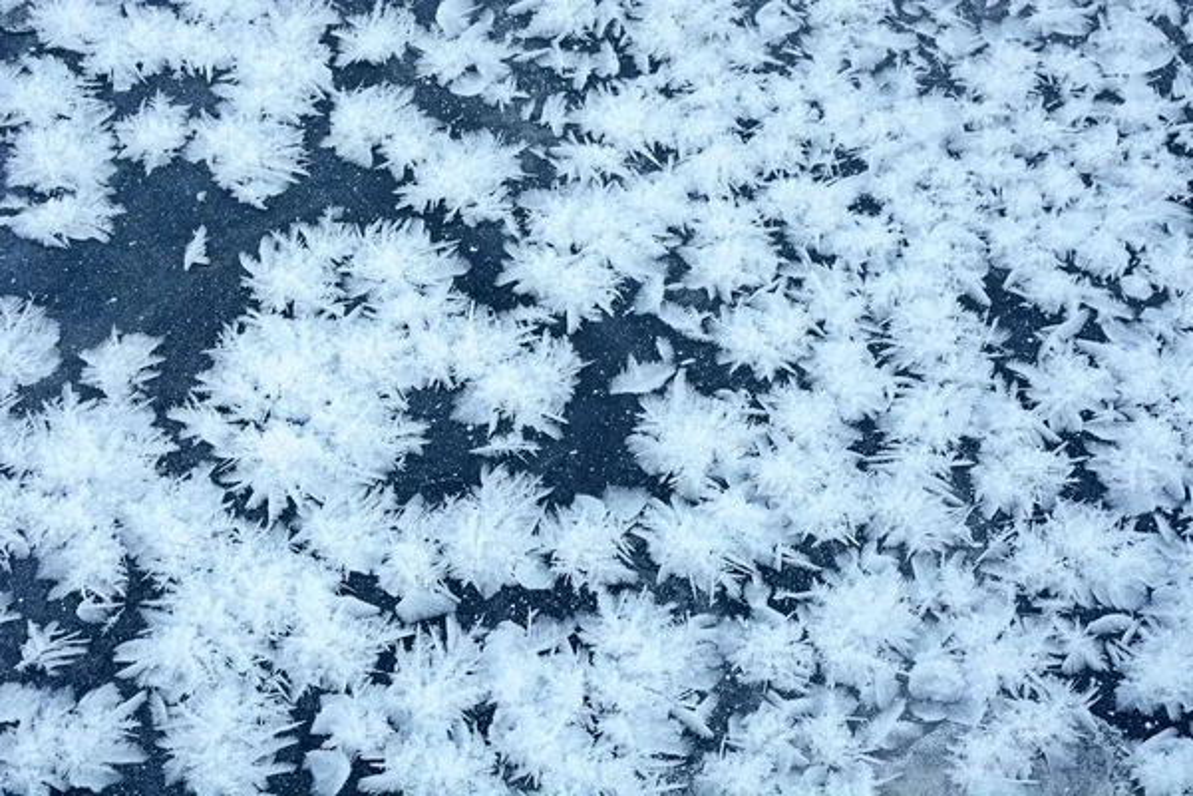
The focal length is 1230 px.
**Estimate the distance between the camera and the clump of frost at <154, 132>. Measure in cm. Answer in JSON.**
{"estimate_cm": 60.5}

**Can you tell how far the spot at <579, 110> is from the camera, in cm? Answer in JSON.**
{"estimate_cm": 62.5}

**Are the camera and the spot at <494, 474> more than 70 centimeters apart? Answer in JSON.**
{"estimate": false}

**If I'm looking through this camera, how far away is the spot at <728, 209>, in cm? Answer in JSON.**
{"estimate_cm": 60.2}

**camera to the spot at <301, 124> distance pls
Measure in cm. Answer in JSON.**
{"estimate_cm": 61.4}

